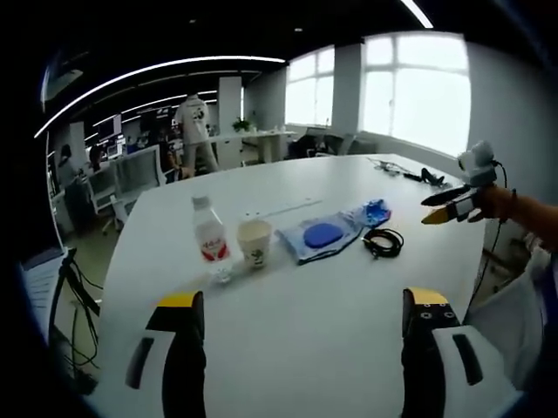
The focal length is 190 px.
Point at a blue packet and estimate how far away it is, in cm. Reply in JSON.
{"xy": [376, 212], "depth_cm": 56.6}
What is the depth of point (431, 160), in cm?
181.8
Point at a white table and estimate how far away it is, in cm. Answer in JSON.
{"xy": [349, 348], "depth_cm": 21.7}
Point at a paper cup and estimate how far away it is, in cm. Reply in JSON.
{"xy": [255, 242], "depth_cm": 32.5}
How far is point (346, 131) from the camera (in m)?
2.821
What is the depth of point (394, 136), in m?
2.215
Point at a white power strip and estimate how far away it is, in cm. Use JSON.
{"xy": [281, 208], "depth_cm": 59.9}
